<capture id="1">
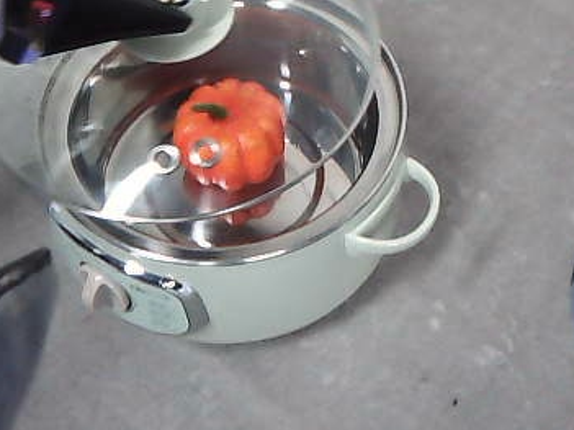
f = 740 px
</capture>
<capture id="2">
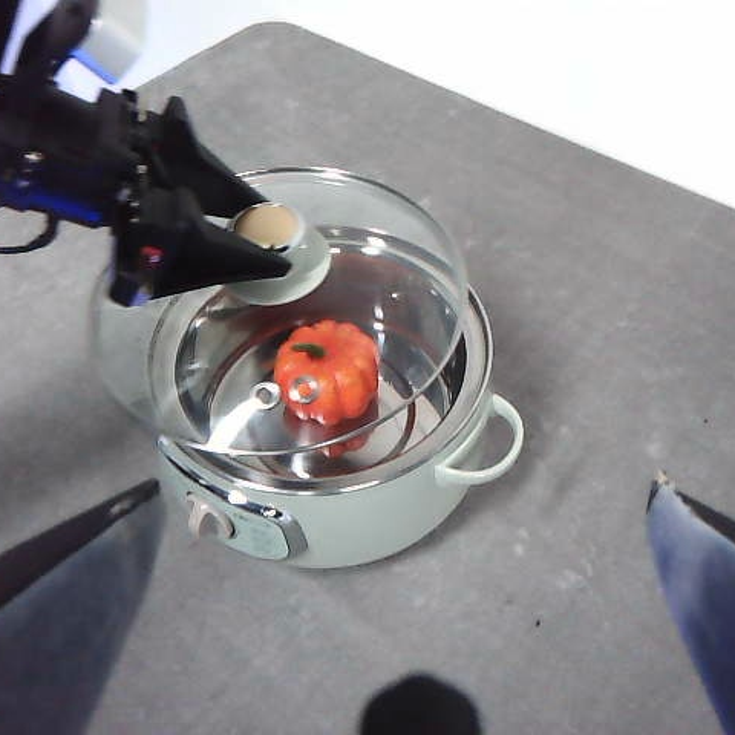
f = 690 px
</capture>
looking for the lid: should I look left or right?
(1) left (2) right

(1) left

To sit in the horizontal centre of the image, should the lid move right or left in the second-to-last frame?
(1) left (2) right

(2) right

